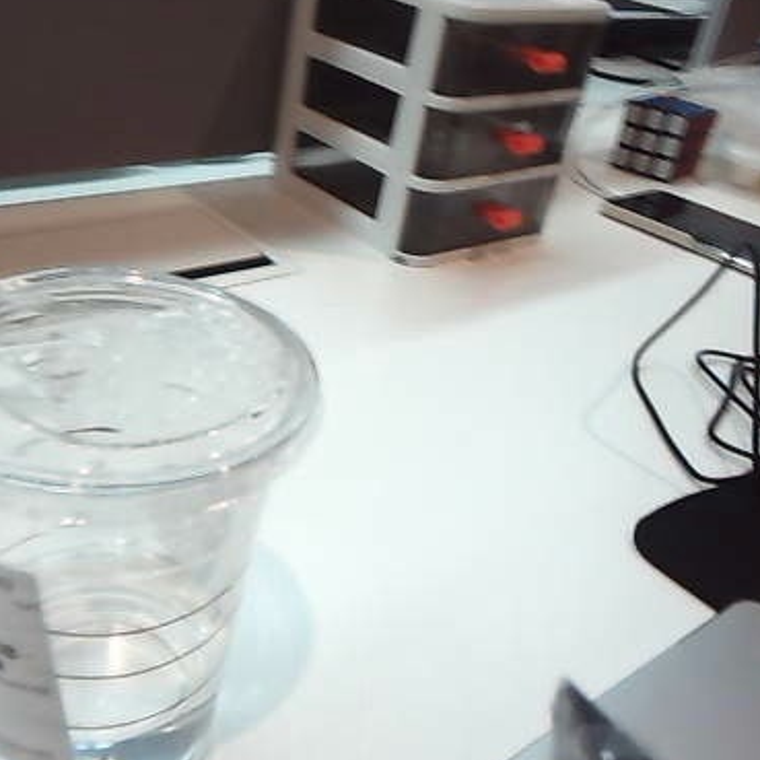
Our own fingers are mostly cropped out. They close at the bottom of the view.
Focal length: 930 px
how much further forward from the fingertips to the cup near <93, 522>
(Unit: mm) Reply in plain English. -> The remaining forward travel before the fingers are even with the cup near <93, 522> is 77 millimeters.
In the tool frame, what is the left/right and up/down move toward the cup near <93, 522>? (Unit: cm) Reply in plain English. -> To center the cup near <93, 522> on the tool axis, the gripper moves 3 centimeters to the left and 4 centimeters down.
